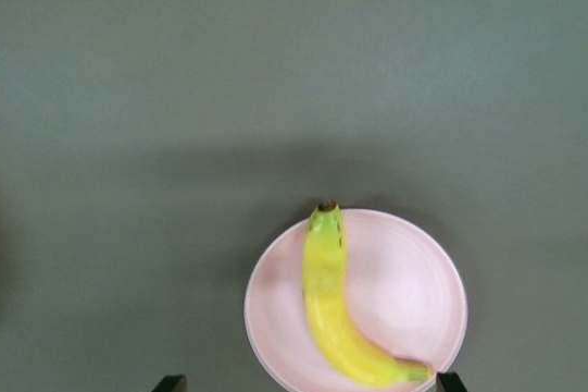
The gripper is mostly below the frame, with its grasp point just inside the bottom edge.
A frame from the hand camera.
Q: Is the banana on the gripper's line, within 3.5 centimetres? Reply YES or NO.
A: NO
Q: To grab the pink plate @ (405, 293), do I steer left or right?
A: Right
Q: how far forward must the claw go to be level with the pink plate
Spell it out.
A: Twenty-three centimetres
Q: How far in the gripper's pointing direction does the banana lie beyond the fingertips? Spell it out.
A: Twenty-one centimetres
